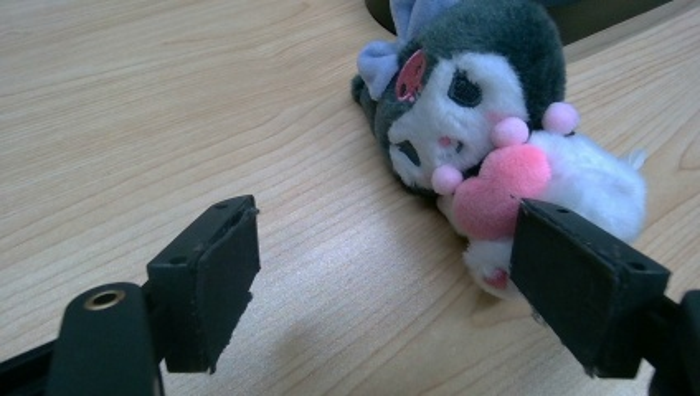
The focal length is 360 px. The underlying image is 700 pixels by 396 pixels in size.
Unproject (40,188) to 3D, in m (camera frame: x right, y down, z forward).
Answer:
(-0.133, -0.004, 0.153)

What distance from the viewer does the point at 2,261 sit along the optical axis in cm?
13.3

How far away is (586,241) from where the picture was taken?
70 mm

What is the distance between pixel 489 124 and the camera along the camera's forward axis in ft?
0.378

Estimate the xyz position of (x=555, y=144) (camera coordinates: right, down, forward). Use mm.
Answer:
(55, -14, 95)

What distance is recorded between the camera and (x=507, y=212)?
0.311 feet

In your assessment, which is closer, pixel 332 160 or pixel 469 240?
pixel 469 240

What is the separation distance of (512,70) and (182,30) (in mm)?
206

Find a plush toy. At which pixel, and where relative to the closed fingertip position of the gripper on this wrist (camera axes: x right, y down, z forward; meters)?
[487,124], offset (0.035, -0.031, 0.002)

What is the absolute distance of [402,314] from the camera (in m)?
0.123

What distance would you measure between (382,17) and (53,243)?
0.207 m

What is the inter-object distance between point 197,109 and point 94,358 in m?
0.155

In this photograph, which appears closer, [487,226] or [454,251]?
[487,226]

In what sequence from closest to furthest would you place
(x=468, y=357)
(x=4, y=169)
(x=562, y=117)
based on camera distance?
(x=562, y=117)
(x=468, y=357)
(x=4, y=169)

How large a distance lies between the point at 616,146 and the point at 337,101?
0.449 feet

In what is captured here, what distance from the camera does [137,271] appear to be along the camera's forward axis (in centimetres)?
13.1

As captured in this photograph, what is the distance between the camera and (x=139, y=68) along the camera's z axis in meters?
0.203

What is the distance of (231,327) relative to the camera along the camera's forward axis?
8.2 centimetres
